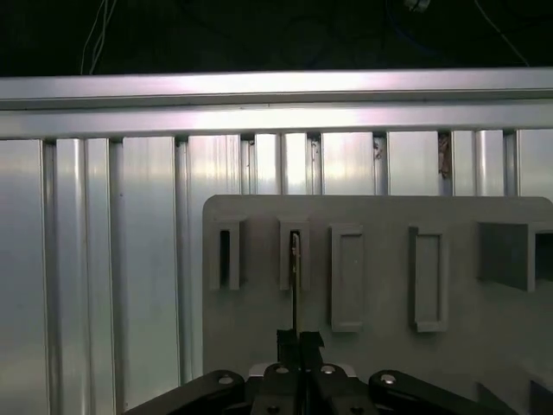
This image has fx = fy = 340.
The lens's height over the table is 8.1 inches.
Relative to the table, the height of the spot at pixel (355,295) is 0.7 inches.
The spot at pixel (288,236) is 1.2 inches above the table.
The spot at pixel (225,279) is 1.0 inches above the table.
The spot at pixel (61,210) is 0.0 inches above the table.
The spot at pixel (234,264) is 1.2 inches above the table.
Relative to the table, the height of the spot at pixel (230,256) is 1.2 inches.
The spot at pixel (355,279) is 0.7 inches above the table.
